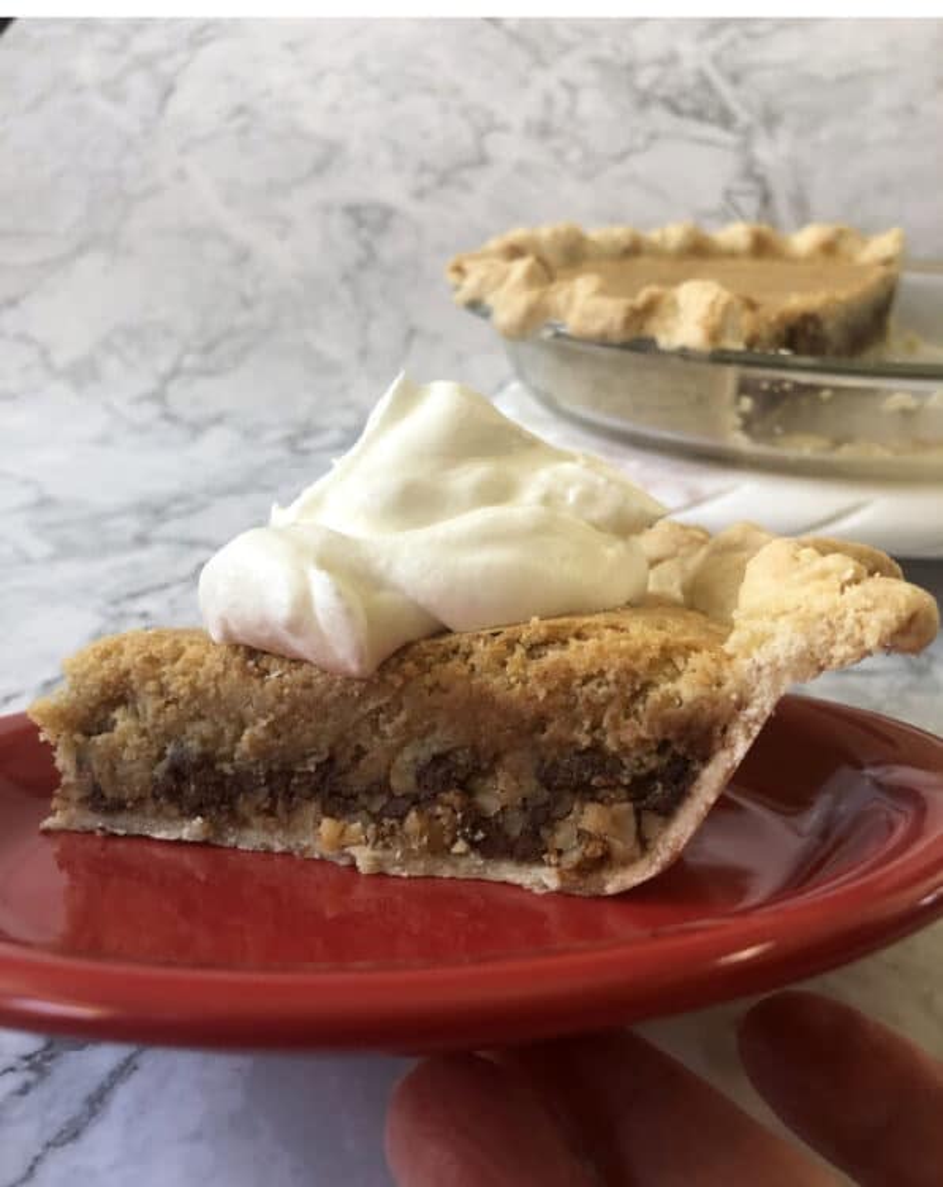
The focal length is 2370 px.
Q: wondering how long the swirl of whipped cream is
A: 60 millimetres
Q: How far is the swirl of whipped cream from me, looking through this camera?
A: 311 millimetres
